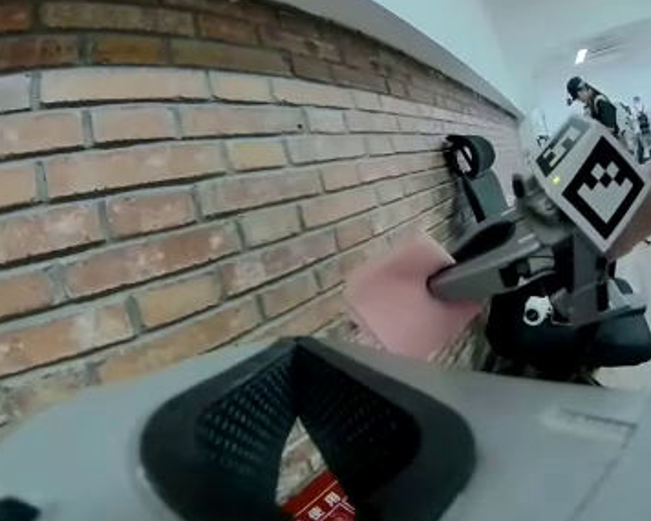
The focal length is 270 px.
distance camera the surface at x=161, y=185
roughly 0.305 meters
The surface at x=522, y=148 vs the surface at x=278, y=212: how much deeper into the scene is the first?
roughly 2.300 meters
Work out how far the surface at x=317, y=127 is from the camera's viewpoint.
roughly 0.493 meters
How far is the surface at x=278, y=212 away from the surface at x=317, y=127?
roughly 0.202 meters
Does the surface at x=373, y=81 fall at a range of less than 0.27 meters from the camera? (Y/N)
N
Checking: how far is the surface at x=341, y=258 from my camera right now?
roughly 0.538 meters
